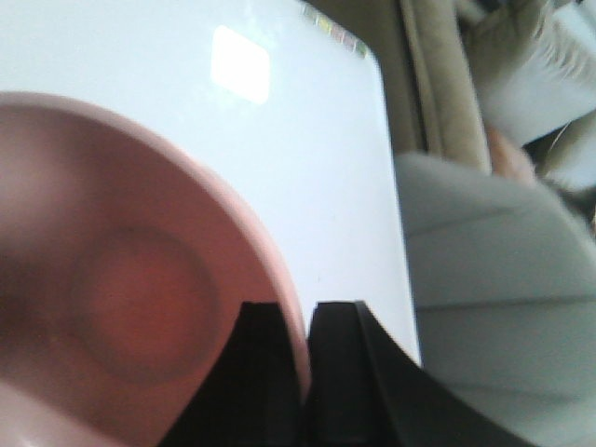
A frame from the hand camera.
The scene depth at the point at 260,169 is 51.1 cm.
Measured from the camera, the point at 438,403 is 7.2 cm away.
Seen from the camera, the point at 369,61 lies at a depth of 77.4 cm.
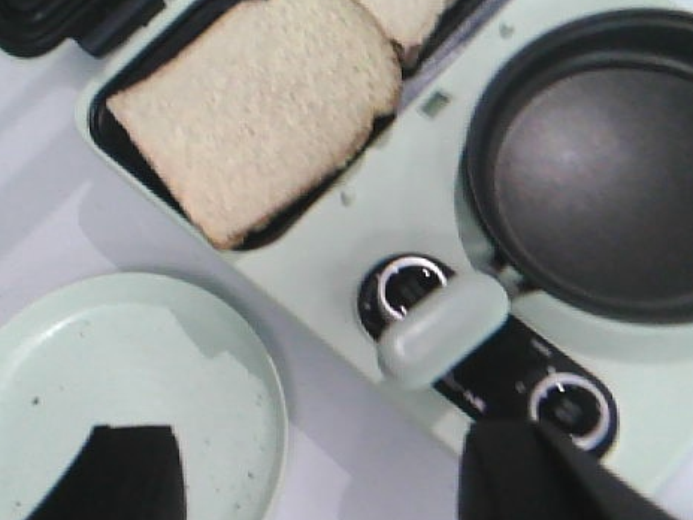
The scene depth at the point at 363,316 is 35.0 cm.
Measured from the camera, the point at 290,220 is 37.0 cm away.
Seen from the camera, the point at 29,487 lies at a depth of 38.5 cm.
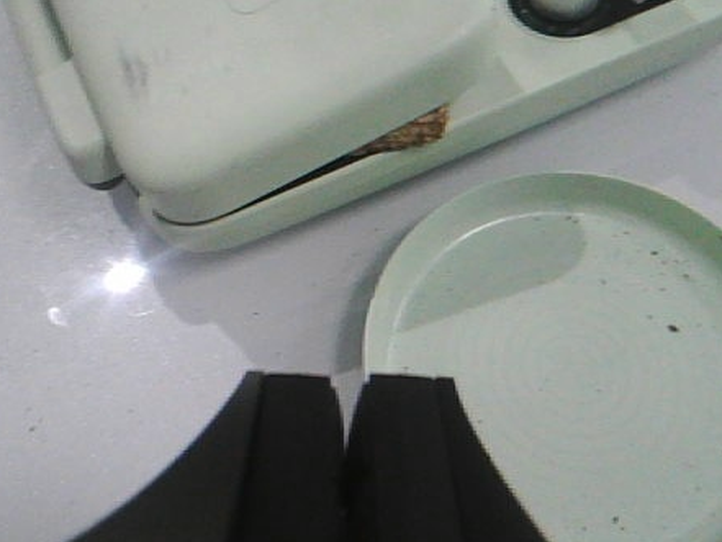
The scene depth at the point at 302,172 is 32.5 cm.
Measured from the camera, the point at 562,249 is 38.1 cm away.
Seen from the camera, the point at 519,375 lies at a depth of 35.6 cm.
